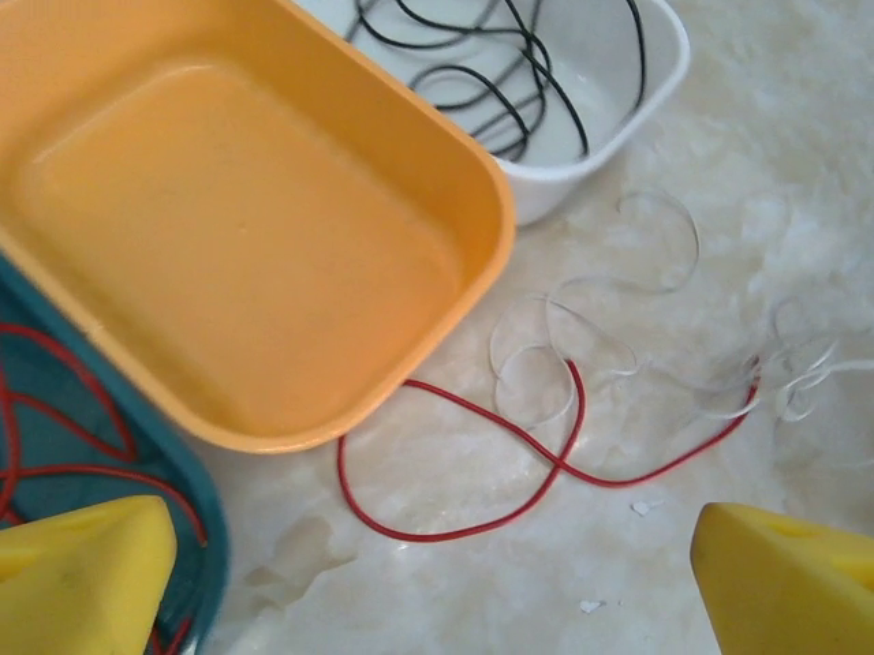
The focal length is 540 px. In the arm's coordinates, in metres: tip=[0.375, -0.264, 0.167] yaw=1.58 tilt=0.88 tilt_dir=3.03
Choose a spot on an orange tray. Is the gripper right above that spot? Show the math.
Orange tray: at (499, 225)
Where the gripper would land: (379, 552)
Error right in the picture ≈ 0.039 m
Error up in the picture ≈ 0.124 m
Picture right, in the arm's axes = (cos(yaw), sin(yaw)) = (cos(1.58), sin(1.58)) = (-0.009, 1.000)
Picture up, in the arm's axes = (-sin(yaw), cos(yaw)) = (-1.000, -0.009)
Move = error right × picture right + error up × picture up = 0.039 × (-0.009, 1.000) + 0.124 × (-1.000, -0.009) = (-0.124, 0.038) m
Target = tip + move = (0.375, -0.264) + (-0.124, 0.038) = (0.251, -0.226) m
Length of the move = √((-0.124)² + 0.038²) = 0.130 m
Lined up (within 0.02 m)? 0.130 ≥ 0.02, so no
